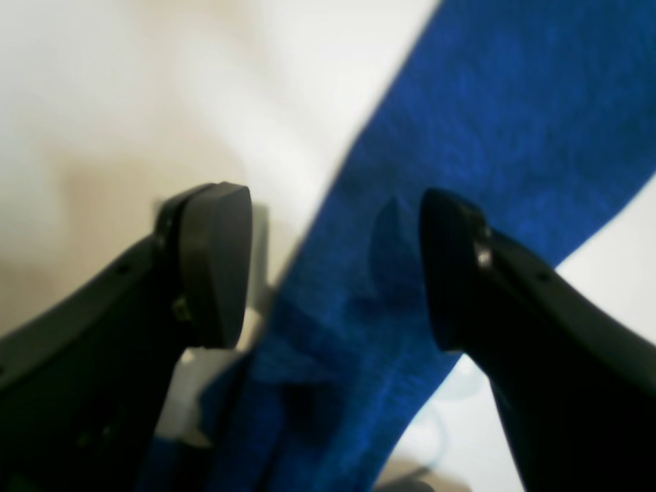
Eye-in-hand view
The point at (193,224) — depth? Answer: The depth is 3.2 in.
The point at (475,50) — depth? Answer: The depth is 5.2 in.
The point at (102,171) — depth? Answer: The depth is 5.2 in.
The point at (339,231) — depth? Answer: The depth is 5.5 in.
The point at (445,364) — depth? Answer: The depth is 5.8 in.
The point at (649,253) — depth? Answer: The depth is 5.9 in.
